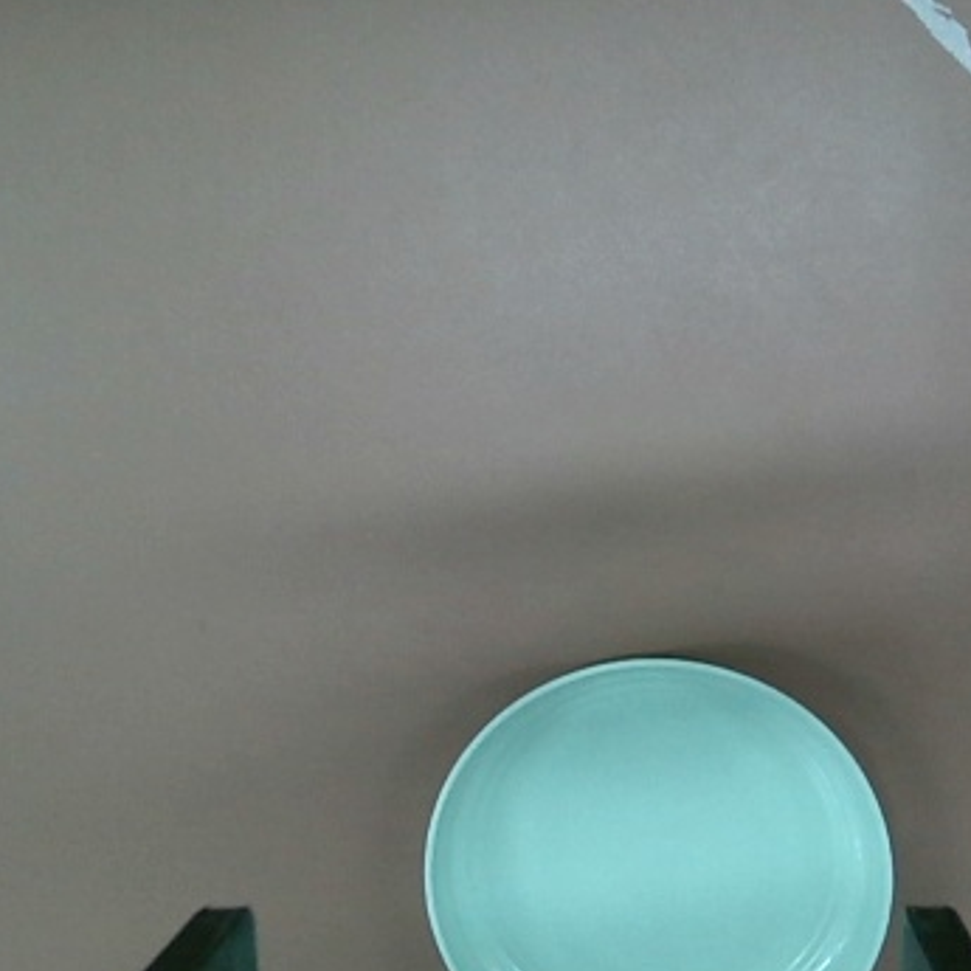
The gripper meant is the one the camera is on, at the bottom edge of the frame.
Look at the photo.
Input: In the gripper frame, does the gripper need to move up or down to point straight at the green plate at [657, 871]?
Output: Down
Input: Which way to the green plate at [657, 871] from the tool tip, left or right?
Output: right
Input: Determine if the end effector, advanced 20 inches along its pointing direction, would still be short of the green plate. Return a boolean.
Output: False
